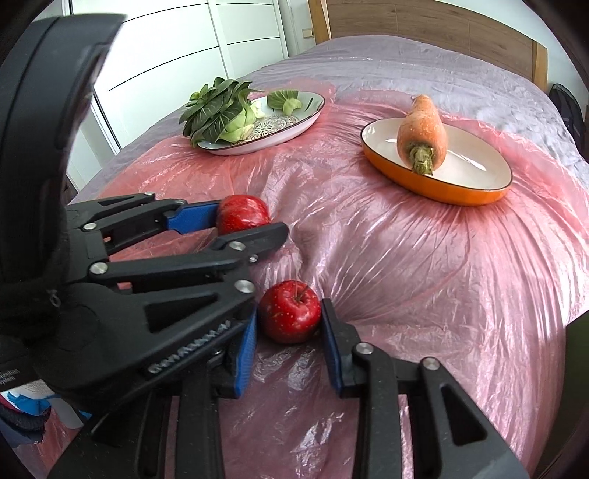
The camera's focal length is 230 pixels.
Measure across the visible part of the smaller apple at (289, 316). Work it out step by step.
Actual size ≈ 3.0 cm
Endpoints: (289, 280), (289, 343)
Apparent size = 343 − 280 = 63 px
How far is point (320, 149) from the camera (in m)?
0.218
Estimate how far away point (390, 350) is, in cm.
9.0
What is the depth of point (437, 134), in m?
0.141
